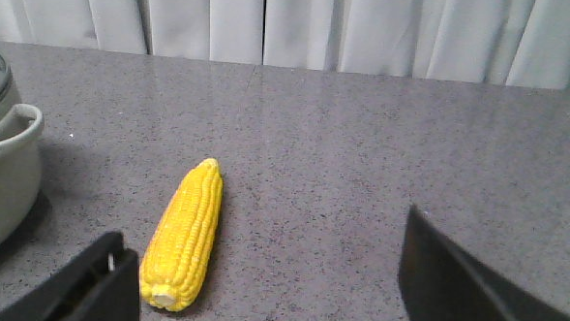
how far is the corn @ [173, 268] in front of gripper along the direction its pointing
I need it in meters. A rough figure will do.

0.21 meters.

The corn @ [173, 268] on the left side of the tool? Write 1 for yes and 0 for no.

1

